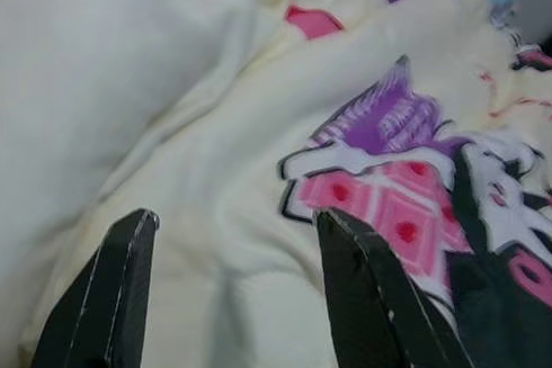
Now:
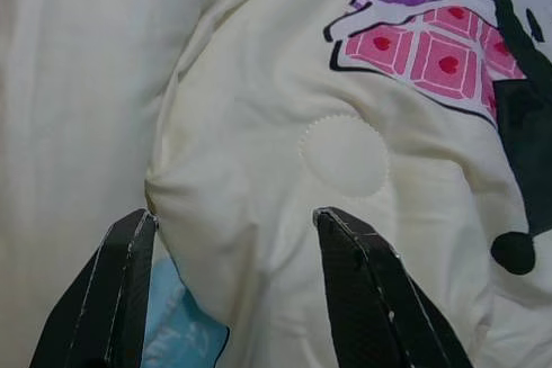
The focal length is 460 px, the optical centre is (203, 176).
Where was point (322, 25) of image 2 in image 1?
[278, 157]
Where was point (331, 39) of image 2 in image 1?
[285, 177]
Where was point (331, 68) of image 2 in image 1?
[281, 213]
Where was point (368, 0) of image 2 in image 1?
[331, 137]
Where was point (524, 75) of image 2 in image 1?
[471, 249]
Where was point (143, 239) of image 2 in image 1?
on the gripper
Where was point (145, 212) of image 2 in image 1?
on the gripper
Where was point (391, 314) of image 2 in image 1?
on the gripper
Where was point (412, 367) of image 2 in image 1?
on the gripper
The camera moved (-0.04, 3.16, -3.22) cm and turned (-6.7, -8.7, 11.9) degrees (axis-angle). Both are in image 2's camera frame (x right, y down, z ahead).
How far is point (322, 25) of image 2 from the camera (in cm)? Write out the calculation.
Same point in image 1: (278, 157)
Lens distortion: small
Corrected for the turn = (278, 157) rotated by (6.7, 8.7, -11.9) degrees = (342, 78)
Parallax in y = 78 - 25 = 53 px
Pixels from centre = 78 - 176 = -98 px
Depth = (focal length * move down - pixels from centre * move ahead) / parallax = (460 * 3.16 - (-98) * (-3.22)) / 53 = (1453.6 - 315.56) / 53 = 1138.04 / 53 = 21.5 cm
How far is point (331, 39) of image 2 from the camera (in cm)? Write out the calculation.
Same point in image 1: (285, 177)
Lens distortion: small
Corrected for the turn = (285, 177) rotated by (6.7, 8.7, -11.9) degrees = (353, 97)
Parallax in y = 97 - 39 = 58 px
Pixels from centre = 97 - 176 = -79 px
Depth = (focal length * move down - pixels from centre * move ahead) / parallax = (460 * 3.16 - (-79) * (-3.22)) / 58 = (1453.6 - 254.38) / 58 = 1199.22 / 58 = 20.7 cm
